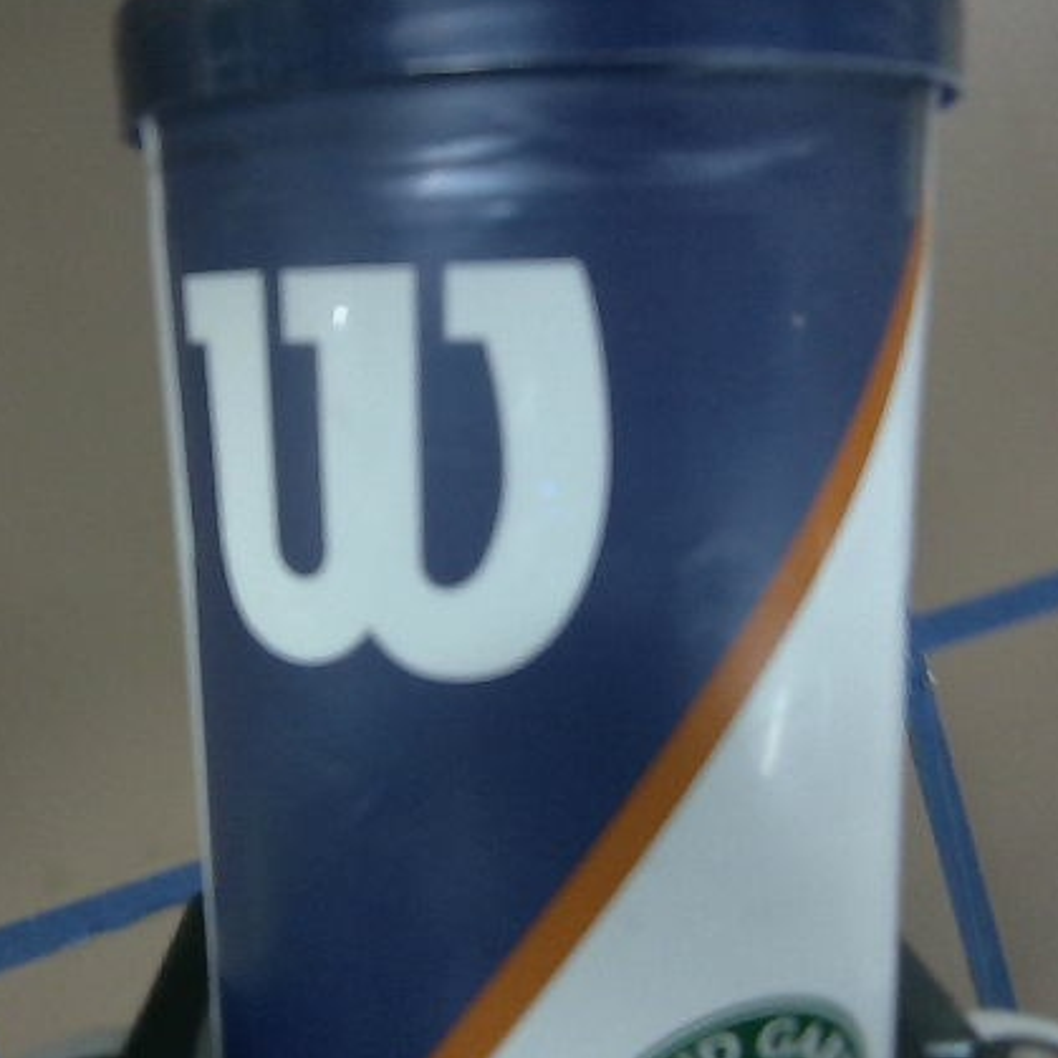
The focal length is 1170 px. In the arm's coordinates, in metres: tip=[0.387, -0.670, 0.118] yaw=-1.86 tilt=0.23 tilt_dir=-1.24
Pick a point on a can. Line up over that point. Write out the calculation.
Can: pixel (539, 215)
Spot straight below the gripper: (397, 776)
Error right in the image ≈ -0.018 m (measured parallel to the ground, though from here the point appears right of the landing spot)
Error up in the image ≈ 0.077 m
Image right, in the arm's axes = (cos(yaw), sin(yaw)) = (cos(-1.86), sin(-1.86)) = (-0.285, -0.958)
Image up, in the arm's axes = (-sin(yaw), cos(yaw)) = (0.958, -0.285)
Move = error right · image right + error up · image up = -0.018 · (-0.285, -0.958) + 0.077 · (0.958, -0.285) = (0.079, -0.005) m
Target = tip + move = (0.387, -0.670) + (0.079, -0.005) = (0.466, -0.675) m
Distance to move = √(0.079² + (-0.005)²) = 0.079 m
Lined up before the move (within 0.02 m)? 0.079 ≥ 0.02, so no
